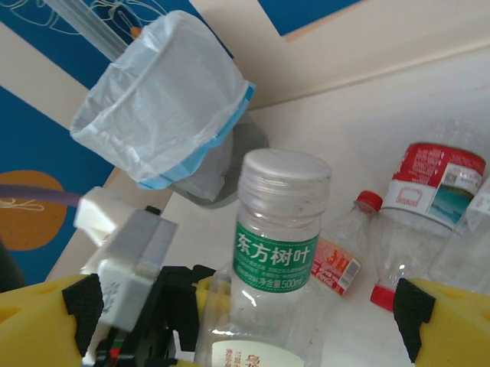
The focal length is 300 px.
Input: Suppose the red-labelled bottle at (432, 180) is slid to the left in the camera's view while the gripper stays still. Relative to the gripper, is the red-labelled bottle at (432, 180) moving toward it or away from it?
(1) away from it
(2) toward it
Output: (2) toward it
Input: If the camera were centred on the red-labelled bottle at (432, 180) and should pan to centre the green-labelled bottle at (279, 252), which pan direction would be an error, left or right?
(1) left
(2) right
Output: (2) right
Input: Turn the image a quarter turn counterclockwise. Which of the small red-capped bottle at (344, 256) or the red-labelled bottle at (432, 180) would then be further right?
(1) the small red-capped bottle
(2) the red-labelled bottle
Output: (1) the small red-capped bottle
